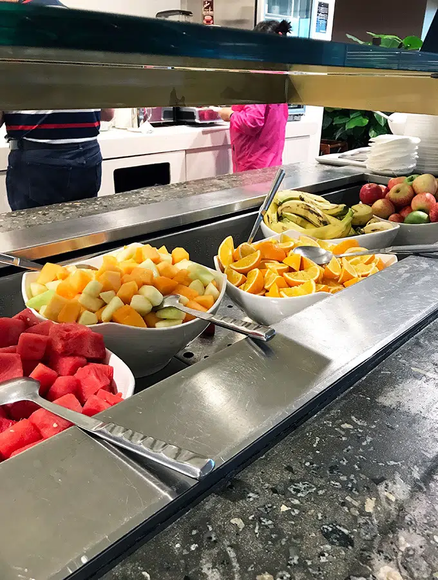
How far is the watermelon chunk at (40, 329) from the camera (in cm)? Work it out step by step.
Endpoints: (25, 331), (55, 325)
Actual size: about 4.3 cm
Size in the image = sqrt((55 - 25)^2 + (331 - 325)^2) = 31 px
Focal length: about 480 px
Distance from the camera = focal length * actual size / size in the image = 480 * 4.3 / 31 = 66.6 cm
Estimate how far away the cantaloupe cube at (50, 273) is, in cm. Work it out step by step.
Endpoints: (37, 283), (60, 265)
Actual size: about 4.9 cm
Size in the image = sqrt((60 - 37)^2 + (283 - 265)^2) = 29 px
Distance from the camera = focal length * actual size / size in the image = 480 * 4.9 / 29 = 81.1 cm
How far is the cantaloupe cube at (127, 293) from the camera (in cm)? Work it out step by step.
Endpoints: (135, 282), (121, 300)
Actual size: about 3.7 cm
Size in the image = sqrt((135 - 121)^2 + (300 - 282)^2) = 23 px
Distance from the camera = focal length * actual size / size in the image = 480 * 3.7 / 23 = 77.2 cm
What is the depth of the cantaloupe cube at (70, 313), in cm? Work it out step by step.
Endpoints: (59, 311), (80, 311)
Actual size: about 3.1 cm
Size in the image = 80 - 59 = 21 px
Distance from the camera = focal length * actual size / size in the image = 480 * 3.1 / 21 = 70.9 cm
